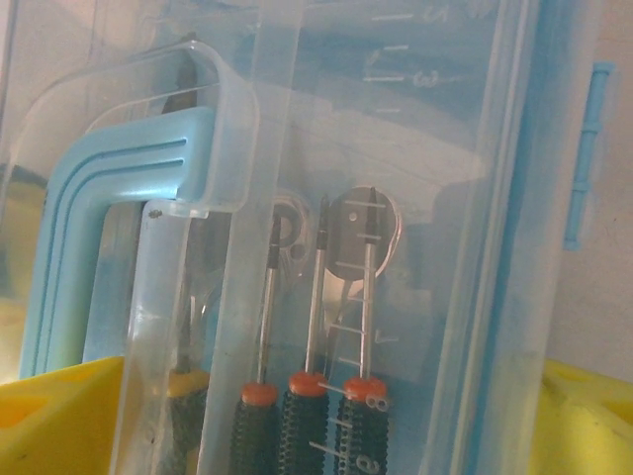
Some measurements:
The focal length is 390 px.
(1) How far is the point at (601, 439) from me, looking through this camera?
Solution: 61 millimeters.
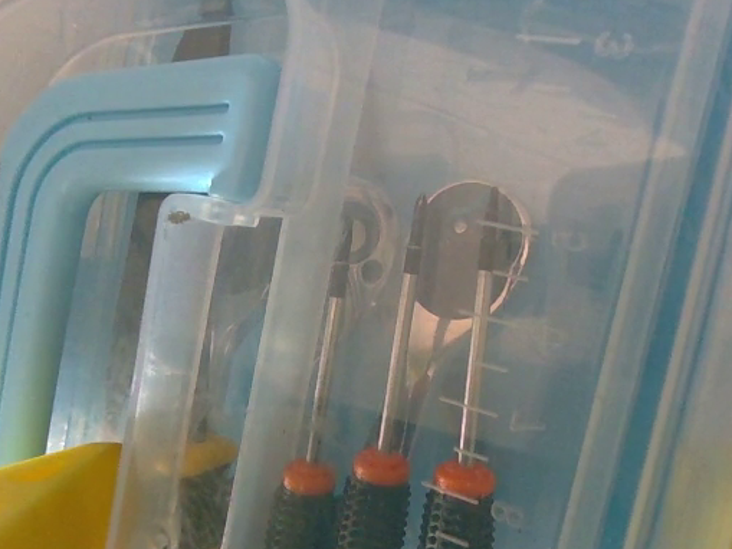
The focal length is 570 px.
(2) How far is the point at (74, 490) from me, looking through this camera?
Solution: 80 millimeters.
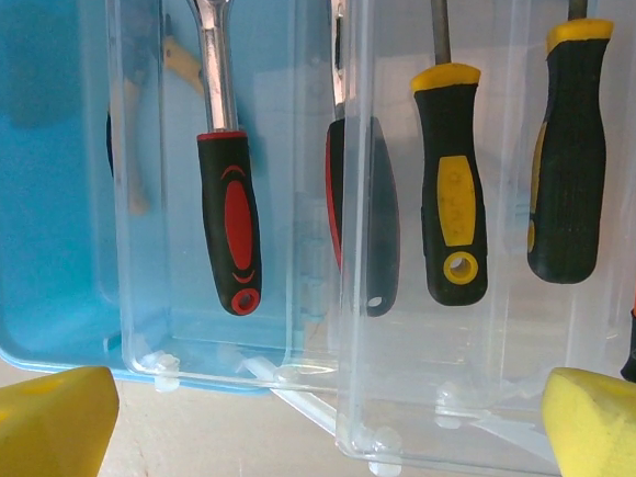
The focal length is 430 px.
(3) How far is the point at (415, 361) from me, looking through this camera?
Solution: 238 millimeters.
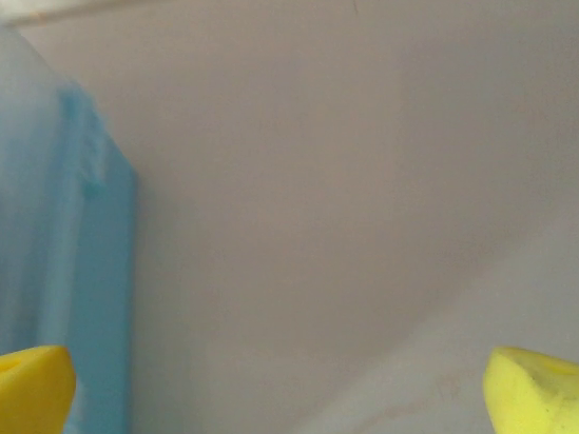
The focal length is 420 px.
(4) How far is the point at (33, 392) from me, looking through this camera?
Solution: 78 millimeters.
